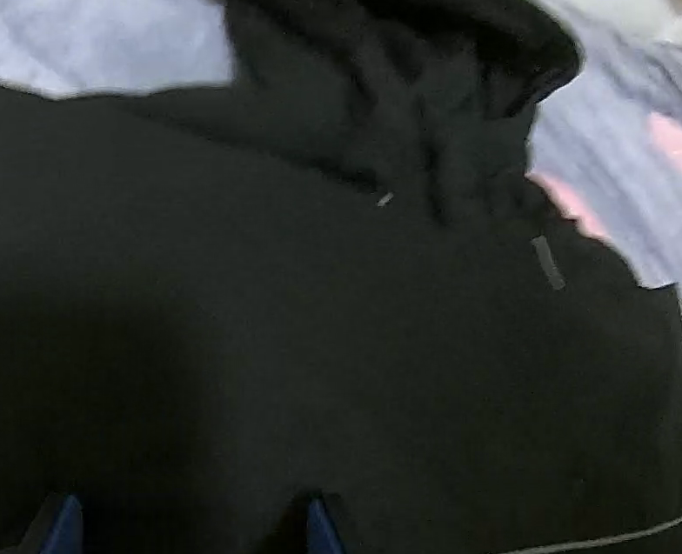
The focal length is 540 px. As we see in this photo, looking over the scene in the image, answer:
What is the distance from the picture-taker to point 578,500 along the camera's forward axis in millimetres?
180

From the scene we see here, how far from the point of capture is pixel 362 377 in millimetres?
157

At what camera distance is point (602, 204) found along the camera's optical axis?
1.319 ft

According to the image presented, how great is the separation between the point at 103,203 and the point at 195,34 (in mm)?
149

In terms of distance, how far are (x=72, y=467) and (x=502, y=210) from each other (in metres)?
0.216

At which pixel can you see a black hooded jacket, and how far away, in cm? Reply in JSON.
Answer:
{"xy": [298, 327], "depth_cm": 15.4}

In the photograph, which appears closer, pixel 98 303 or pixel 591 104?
pixel 98 303

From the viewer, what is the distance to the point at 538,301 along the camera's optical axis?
22.2 cm

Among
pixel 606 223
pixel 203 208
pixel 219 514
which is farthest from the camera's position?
pixel 606 223

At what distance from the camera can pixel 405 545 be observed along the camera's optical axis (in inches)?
5.48

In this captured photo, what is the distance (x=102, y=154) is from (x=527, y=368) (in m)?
0.168

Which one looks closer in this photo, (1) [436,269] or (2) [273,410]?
(2) [273,410]

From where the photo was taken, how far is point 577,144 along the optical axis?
0.427 m

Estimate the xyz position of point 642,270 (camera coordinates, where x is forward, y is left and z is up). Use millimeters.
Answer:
(394, -251, 16)

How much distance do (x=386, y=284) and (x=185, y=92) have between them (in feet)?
0.336

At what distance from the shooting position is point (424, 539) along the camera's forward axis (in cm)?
14.3

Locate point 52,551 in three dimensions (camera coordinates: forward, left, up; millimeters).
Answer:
(76, 50, -49)

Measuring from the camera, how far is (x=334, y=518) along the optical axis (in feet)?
0.338
